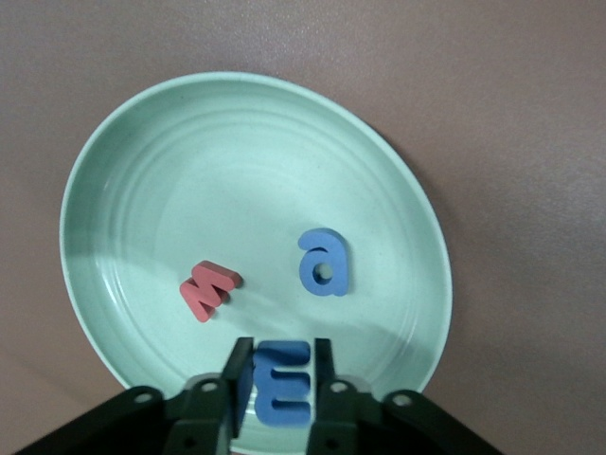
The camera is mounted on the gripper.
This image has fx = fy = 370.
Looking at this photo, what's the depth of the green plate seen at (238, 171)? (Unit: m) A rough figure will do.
0.18

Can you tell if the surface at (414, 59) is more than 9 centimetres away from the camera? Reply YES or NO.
YES

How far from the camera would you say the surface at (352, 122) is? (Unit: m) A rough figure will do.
0.14

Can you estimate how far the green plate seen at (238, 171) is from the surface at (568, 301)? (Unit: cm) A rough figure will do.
17

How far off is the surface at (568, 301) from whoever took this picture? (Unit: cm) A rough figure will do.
17

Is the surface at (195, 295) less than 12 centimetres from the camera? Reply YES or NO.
NO

